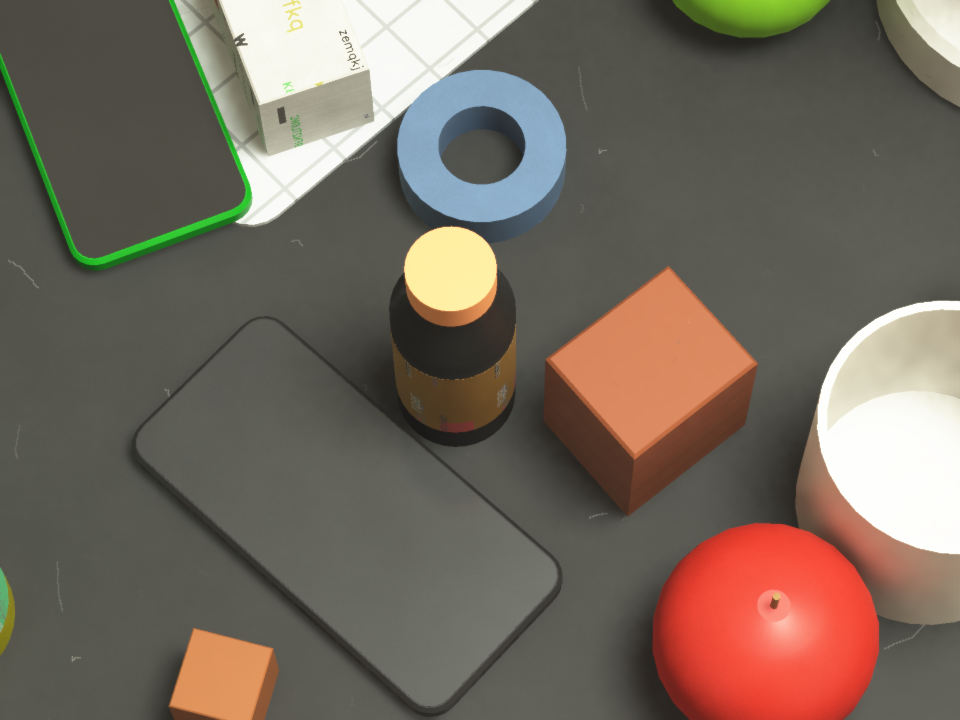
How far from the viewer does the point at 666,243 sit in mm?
1060

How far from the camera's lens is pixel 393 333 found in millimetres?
968

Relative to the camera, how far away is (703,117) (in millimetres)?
1079

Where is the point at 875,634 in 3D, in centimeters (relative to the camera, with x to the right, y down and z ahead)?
(13.1, 9.1, 95.3)

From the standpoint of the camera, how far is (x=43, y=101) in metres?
1.072

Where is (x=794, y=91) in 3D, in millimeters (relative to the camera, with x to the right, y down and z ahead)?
(118, -101, 1083)

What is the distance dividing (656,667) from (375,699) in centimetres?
9.8

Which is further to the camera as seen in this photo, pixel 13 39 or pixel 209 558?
pixel 13 39

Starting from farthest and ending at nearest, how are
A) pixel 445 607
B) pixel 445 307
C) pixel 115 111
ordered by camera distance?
pixel 115 111
pixel 445 607
pixel 445 307

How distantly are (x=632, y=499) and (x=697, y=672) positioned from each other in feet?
0.280

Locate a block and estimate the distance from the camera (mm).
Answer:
(648, 390), 972 mm

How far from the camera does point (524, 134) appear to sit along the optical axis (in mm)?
1056

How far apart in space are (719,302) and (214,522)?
201mm

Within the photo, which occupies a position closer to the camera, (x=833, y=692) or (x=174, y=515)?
(x=833, y=692)

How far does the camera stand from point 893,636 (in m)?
1.003

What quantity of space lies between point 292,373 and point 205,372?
31 millimetres

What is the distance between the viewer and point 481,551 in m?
1.007

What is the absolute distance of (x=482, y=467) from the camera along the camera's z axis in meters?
1.028
